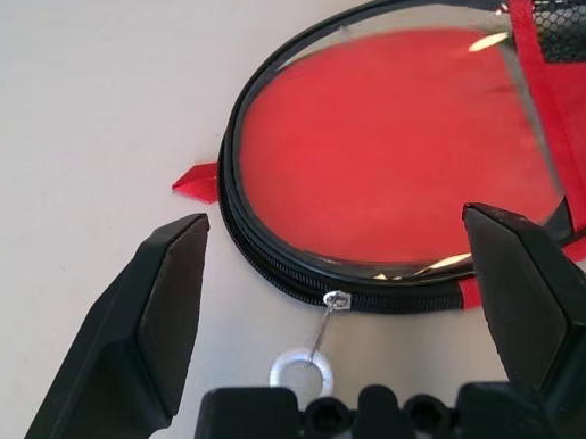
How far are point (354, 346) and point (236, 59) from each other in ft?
0.69

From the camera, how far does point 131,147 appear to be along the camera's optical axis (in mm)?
273

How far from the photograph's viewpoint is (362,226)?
208 millimetres

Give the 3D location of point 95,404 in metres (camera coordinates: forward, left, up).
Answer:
(0.072, 0.031, -0.029)

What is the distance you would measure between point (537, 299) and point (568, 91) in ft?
0.60

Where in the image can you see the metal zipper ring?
(300, 369)

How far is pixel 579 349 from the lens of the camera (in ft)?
0.24

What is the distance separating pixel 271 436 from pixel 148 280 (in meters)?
0.04

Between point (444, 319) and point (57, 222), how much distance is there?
0.21 meters

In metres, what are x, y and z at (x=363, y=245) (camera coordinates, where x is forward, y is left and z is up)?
(0.203, -0.032, -0.011)

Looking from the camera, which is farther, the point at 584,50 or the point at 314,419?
the point at 584,50

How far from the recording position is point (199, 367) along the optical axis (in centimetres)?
19.5

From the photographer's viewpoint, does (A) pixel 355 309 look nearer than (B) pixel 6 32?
Yes

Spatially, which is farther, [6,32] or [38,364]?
[6,32]

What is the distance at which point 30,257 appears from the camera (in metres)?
0.24

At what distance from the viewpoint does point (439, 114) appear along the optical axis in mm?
235

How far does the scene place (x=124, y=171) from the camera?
0.865 ft

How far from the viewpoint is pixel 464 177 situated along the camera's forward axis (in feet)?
0.70
